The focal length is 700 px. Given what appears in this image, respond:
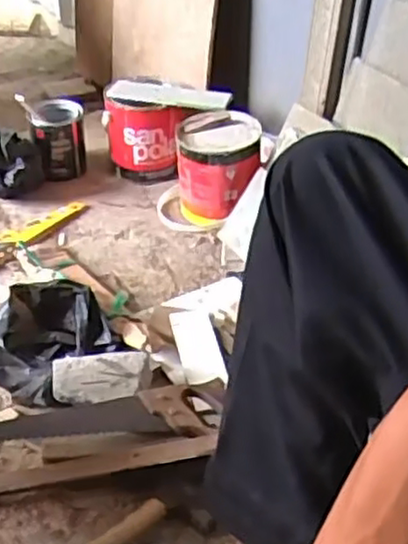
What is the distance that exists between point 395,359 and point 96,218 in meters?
0.914

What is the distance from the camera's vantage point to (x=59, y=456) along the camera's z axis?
84.9cm

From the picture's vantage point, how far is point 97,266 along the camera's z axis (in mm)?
1205

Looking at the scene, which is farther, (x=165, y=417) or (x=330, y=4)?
(x=330, y=4)

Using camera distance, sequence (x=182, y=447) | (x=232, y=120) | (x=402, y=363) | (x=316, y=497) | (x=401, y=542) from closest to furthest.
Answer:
(x=401, y=542) < (x=402, y=363) < (x=316, y=497) < (x=182, y=447) < (x=232, y=120)

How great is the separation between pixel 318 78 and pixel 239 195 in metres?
0.238

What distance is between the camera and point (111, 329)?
103.9 centimetres

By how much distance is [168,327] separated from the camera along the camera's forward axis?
1.073 metres

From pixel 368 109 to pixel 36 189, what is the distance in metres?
0.627

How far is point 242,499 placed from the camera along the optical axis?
2.159 feet

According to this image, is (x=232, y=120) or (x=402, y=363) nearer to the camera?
(x=402, y=363)

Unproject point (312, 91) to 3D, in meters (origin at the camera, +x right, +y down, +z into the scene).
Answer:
(0.187, -0.308, 1.267)

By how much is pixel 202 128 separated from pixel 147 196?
181mm

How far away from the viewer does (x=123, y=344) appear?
103.4 cm

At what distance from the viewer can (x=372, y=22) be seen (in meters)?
1.191

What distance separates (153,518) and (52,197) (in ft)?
2.499

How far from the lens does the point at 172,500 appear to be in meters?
0.824

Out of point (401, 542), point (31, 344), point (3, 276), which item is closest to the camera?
point (401, 542)

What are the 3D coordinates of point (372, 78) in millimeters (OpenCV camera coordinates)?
(263, -298, 1149)

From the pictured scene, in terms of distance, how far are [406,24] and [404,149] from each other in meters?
0.186

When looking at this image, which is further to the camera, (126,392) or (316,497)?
(126,392)

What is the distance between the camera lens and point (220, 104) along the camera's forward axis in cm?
138.6

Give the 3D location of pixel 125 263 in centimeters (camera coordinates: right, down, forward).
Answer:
(-13.5, -1.3, 121.7)
